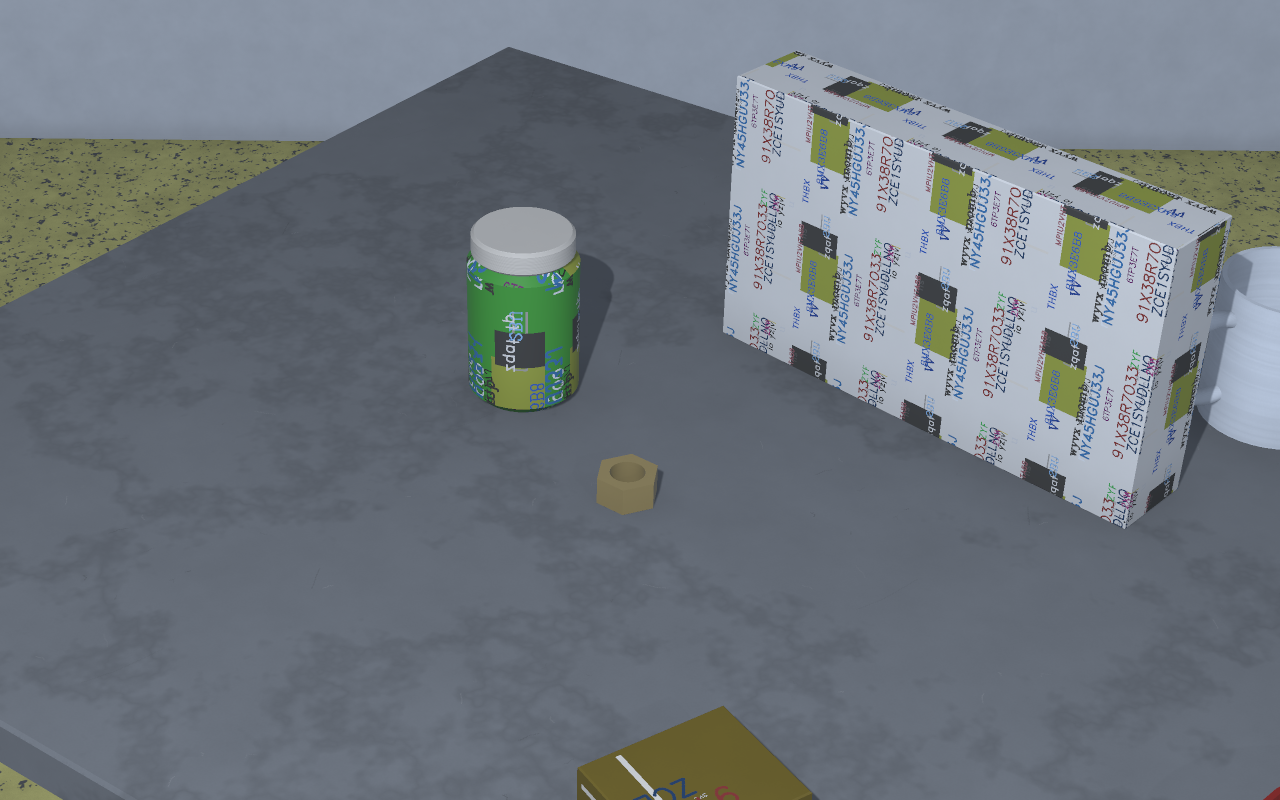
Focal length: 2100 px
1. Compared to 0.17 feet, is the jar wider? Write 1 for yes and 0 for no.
1
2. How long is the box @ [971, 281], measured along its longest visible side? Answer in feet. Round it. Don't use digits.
one foot
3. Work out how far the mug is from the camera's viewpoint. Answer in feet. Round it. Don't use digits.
four feet
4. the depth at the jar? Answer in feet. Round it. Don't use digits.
four feet
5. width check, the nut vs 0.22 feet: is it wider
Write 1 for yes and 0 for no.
0
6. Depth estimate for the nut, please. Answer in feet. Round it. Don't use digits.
four feet
